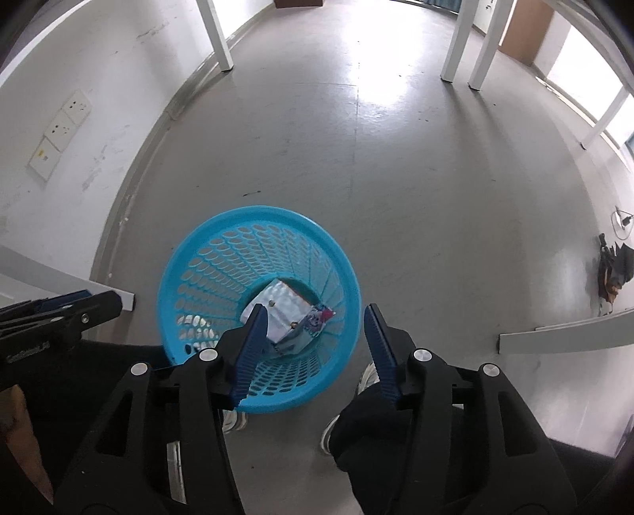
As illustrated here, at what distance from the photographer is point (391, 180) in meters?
0.606

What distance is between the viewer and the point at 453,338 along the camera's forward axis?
46.8 centimetres

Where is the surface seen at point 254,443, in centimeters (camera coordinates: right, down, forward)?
(-13.4, 42.9, 40.8)

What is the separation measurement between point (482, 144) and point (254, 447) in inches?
44.35

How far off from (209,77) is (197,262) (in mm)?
1046

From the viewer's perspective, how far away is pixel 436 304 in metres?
0.498

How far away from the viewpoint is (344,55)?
85.2 centimetres

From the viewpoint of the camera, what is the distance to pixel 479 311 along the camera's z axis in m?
0.482

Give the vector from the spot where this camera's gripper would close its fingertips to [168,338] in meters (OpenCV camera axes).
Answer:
(-0.193, 0.076, 0.133)

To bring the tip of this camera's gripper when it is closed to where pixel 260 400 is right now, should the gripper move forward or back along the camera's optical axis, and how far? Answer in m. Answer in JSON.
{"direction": "forward", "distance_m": 0.119}

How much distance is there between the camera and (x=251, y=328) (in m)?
0.102

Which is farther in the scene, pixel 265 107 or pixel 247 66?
pixel 247 66

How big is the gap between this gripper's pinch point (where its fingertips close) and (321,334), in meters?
0.334

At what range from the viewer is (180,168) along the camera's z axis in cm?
66.5

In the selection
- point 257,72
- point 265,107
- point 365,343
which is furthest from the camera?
point 257,72

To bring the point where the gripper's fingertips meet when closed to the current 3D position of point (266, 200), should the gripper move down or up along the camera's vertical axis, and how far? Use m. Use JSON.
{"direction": "up", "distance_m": 0.170}

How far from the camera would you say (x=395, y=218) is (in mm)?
569

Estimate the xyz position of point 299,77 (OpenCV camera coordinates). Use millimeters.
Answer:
(-61, -707, 794)

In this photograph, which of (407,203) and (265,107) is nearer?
(407,203)

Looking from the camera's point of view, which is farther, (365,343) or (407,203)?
(407,203)

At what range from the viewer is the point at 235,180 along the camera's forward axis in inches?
24.90

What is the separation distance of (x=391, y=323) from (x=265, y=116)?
73.2 cm

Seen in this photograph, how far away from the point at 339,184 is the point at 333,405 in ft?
1.732

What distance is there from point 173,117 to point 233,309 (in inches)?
32.44

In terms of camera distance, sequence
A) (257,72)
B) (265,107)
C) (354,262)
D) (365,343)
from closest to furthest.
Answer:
(365,343)
(354,262)
(265,107)
(257,72)

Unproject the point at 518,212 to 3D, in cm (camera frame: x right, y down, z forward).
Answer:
(64.5, -12.6, 55.8)

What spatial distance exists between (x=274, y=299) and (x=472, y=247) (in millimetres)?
503
